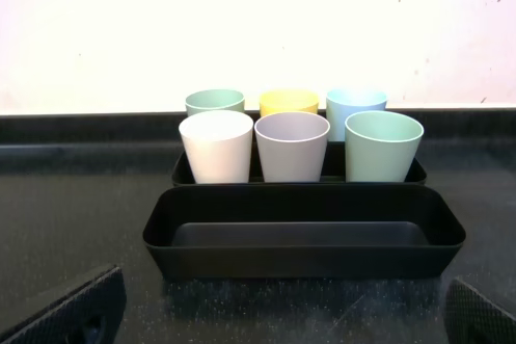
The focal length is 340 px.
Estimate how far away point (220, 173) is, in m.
0.346
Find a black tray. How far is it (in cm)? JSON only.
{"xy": [304, 234], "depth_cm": 33.6}
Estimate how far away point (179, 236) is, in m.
0.335
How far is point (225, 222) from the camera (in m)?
0.351
